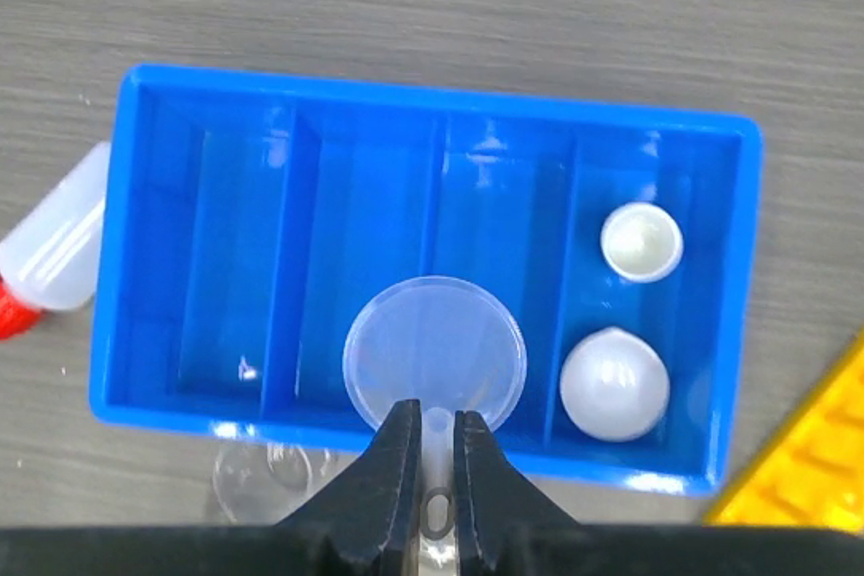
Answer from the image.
Input: distance from camera to the rounded dish at pixel (614,384)?
Output: 15.1 inches
Input: From where this photo was taken, how far away is the small cup-shaped dish at pixel (642,239)?
Output: 14.6 inches
Input: Could a parallel gripper set to 3.8 inches close around the small cup-shaped dish at pixel (642,239)? Write 1 for yes and 0 for no.
Output: 1
